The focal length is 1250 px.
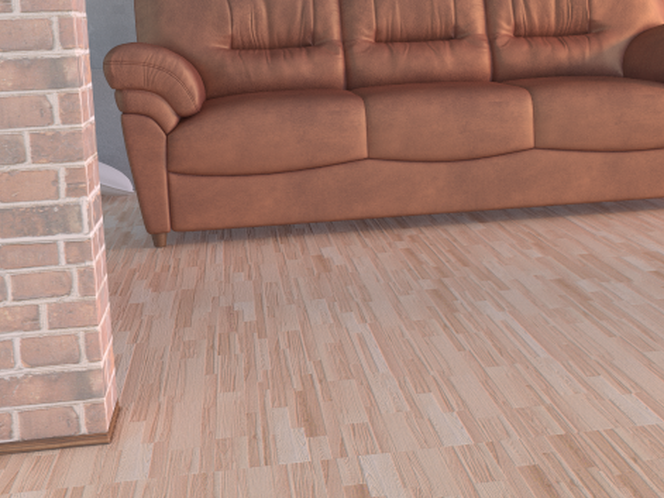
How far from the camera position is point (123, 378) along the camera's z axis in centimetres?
260

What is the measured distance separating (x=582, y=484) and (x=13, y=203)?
1.02 metres

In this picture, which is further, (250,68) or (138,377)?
(250,68)

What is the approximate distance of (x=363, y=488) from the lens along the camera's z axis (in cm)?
190

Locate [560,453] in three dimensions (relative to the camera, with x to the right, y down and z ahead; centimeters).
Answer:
(36, 33, 198)

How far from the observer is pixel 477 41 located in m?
4.69

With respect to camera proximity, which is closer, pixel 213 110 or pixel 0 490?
pixel 0 490

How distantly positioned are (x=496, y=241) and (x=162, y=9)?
164 centimetres

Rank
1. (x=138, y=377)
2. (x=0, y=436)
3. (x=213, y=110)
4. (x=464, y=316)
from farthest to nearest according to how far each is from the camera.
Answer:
(x=213, y=110) > (x=464, y=316) > (x=138, y=377) > (x=0, y=436)

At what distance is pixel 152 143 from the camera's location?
402 cm

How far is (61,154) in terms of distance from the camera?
2.12m

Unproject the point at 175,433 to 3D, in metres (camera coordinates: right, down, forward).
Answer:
(-0.27, 0.32, 2.23)

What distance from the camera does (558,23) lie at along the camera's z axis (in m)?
4.78

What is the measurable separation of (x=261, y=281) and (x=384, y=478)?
158 cm

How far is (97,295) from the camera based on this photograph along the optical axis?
7.19 feet

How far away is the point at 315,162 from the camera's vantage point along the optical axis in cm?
407

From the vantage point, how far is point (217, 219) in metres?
4.08

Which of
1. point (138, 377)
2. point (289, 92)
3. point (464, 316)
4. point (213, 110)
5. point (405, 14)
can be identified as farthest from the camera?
point (405, 14)

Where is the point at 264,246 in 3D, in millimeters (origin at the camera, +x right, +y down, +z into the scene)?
(-211, -11, 4021)

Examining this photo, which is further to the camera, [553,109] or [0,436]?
[553,109]

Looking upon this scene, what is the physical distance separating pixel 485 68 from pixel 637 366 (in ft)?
7.95

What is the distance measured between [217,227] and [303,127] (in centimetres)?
42

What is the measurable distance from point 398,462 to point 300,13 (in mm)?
2954
